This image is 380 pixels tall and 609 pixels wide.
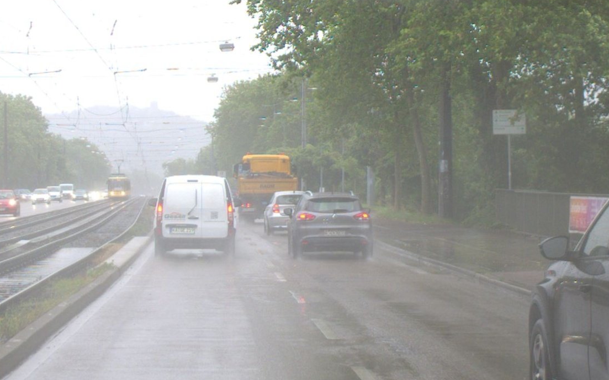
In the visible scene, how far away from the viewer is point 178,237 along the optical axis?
39.6 metres

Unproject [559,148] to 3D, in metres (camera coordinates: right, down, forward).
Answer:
(7.66, -1.24, 57.13)

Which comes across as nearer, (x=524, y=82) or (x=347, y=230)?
(x=347, y=230)

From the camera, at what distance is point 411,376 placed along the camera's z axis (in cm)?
1519

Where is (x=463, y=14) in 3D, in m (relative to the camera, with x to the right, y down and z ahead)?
(4.41, -4.84, 52.72)

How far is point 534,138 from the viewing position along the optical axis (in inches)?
2510

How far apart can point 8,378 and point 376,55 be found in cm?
5755

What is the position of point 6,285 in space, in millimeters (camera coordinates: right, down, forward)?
(-4880, 1553, 30902)

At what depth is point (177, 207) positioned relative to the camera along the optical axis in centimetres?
3965

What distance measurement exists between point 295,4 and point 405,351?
45107mm

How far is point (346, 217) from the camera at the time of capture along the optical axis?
3951 centimetres

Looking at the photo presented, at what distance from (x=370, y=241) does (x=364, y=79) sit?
35.9m

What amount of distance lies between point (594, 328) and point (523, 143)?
52669mm

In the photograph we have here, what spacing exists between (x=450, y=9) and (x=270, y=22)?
12.4m

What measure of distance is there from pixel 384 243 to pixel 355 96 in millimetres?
35604

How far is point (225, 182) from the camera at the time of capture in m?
39.7

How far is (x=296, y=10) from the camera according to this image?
203 ft

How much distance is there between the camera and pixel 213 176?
1564 inches

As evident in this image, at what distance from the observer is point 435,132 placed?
240ft
